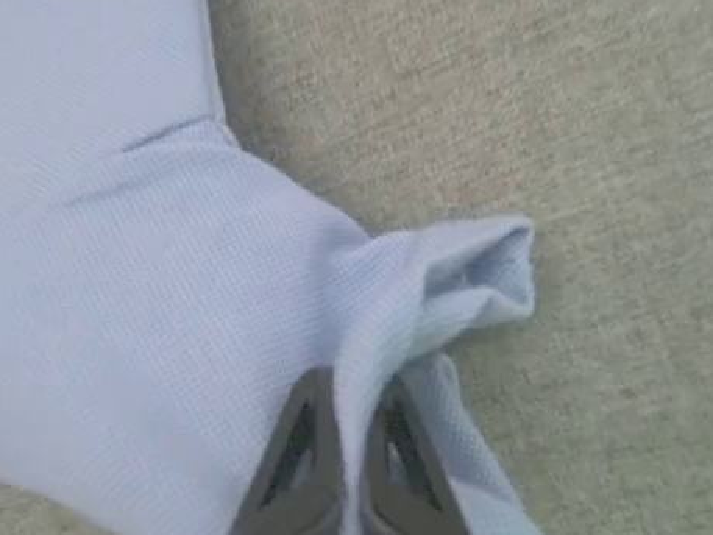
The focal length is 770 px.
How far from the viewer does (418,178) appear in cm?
13.0

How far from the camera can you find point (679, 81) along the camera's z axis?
11.6 cm

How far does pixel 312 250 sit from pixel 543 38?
0.162 ft

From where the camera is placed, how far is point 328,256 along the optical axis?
117 mm

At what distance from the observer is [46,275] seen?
124 mm

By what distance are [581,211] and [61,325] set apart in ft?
0.27

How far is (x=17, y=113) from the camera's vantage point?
0.484 feet

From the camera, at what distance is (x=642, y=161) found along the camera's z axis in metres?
0.12

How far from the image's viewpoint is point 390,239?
0.386 ft

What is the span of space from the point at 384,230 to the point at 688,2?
5.6 centimetres

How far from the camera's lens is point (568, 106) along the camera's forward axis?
0.400 feet

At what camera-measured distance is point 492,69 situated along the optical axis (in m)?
0.13

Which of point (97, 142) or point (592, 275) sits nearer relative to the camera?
point (592, 275)

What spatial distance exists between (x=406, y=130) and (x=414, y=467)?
2.50 inches

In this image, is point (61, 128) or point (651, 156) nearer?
point (651, 156)

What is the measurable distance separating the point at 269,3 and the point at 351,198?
1.60 inches

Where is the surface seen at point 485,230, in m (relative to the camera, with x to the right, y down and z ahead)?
(0.020, -0.005, 0.118)

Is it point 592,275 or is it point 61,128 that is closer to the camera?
point 592,275

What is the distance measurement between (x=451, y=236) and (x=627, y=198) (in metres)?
0.03

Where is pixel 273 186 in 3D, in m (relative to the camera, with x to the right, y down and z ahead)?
(-0.013, -0.013, 0.122)

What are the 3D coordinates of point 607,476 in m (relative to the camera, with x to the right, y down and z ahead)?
(0.039, 0.032, 0.118)
